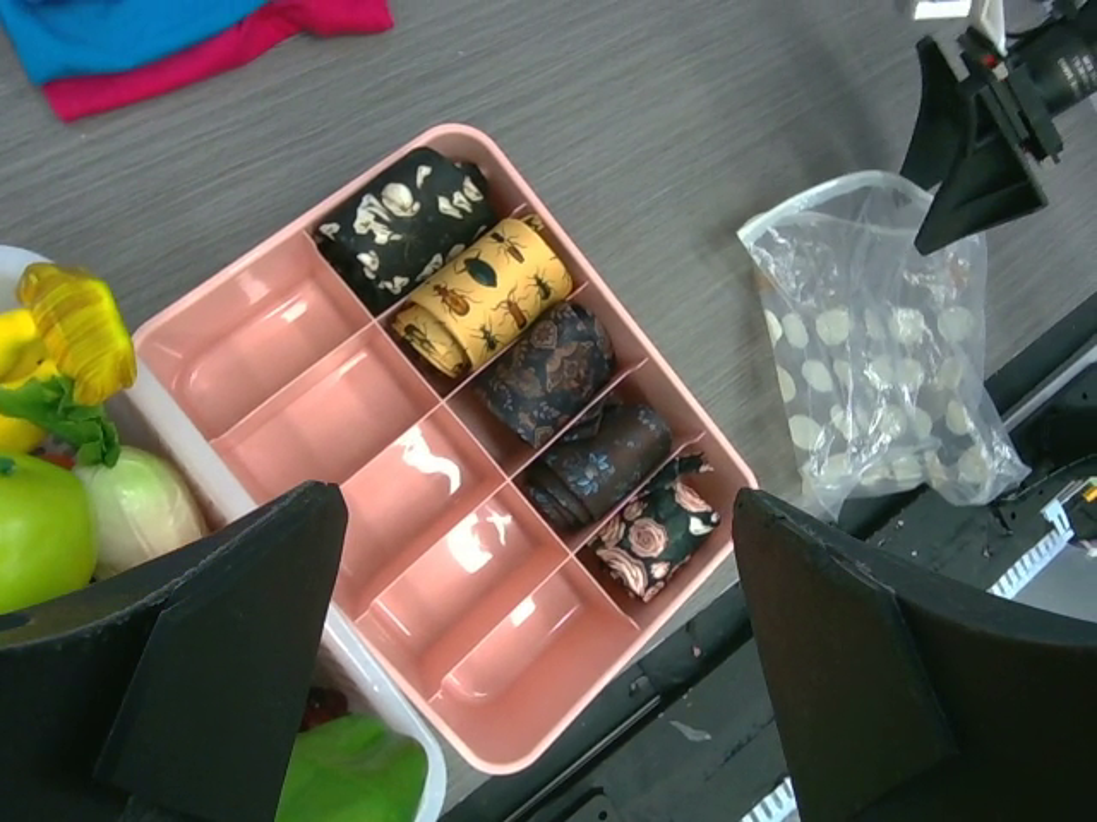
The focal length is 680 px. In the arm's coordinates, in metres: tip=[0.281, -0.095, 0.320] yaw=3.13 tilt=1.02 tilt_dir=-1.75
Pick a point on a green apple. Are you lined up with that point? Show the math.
Green apple: pixel (47, 531)
Spot straight below the gripper: (412, 497)
Error right in the image ≈ -0.151 m
Error up in the image ≈ -0.013 m
Image right, in the arm's axes = (cos(yaw), sin(yaw)) = (cos(3.13), sin(3.13)) = (-1.000, 0.012)
Image up, in the arm's axes = (-sin(yaw), cos(yaw)) = (-0.012, -1.000)
Move = error right × image right + error up × image up = -0.151 × (-1.000, 0.012) + (-0.013) × (-0.012, -1.000) = (0.151, 0.011) m
New position = tip + move = (0.281, -0.095) + (0.151, 0.011) = (0.432, -0.084) m
Distance to move = √(0.151² + 0.011²) = 0.151 m
Lined up (within 0.02 m)? 0.151 ≥ 0.02, so no
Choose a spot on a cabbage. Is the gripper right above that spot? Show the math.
Cabbage: pixel (146, 512)
Spot straight below the gripper: (412, 497)
Error right in the image ≈ -0.131 m
Error up in the image ≈ -0.008 m
Image right, in the arm's axes = (cos(yaw), sin(yaw)) = (cos(3.13), sin(3.13)) = (-1.000, 0.012)
Image up, in the arm's axes = (-sin(yaw), cos(yaw)) = (-0.012, -1.000)
Move = error right × image right + error up × image up = -0.131 × (-1.000, 0.012) + (-0.008) × (-0.012, -1.000) = (0.131, 0.006) m
New position = tip + move = (0.281, -0.095) + (0.131, 0.006) = (0.412, -0.089) m
Distance to move = √(0.131² + 0.006²) = 0.131 m
Lined up (within 0.02 m)? 0.131 ≥ 0.02, so no
